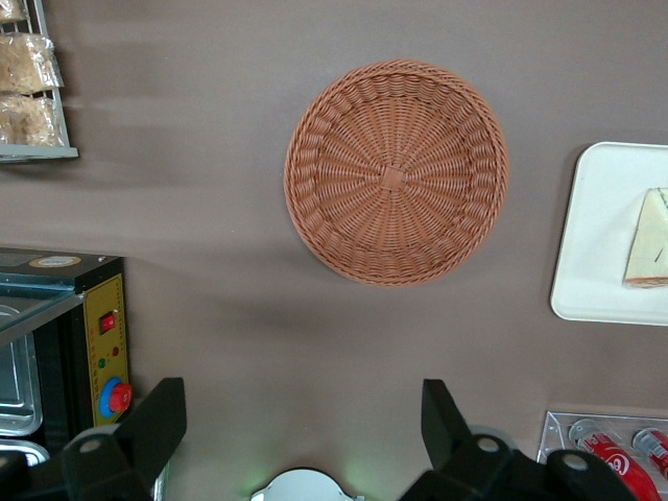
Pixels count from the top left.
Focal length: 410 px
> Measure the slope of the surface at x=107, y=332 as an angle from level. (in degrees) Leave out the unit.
87
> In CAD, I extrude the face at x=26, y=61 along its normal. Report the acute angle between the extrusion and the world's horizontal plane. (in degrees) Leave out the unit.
80
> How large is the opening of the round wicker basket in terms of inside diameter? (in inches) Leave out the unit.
10.8
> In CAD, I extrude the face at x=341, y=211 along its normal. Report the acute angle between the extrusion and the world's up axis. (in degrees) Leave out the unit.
4
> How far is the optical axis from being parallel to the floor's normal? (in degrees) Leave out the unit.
13
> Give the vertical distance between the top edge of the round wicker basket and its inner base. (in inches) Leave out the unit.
1.9
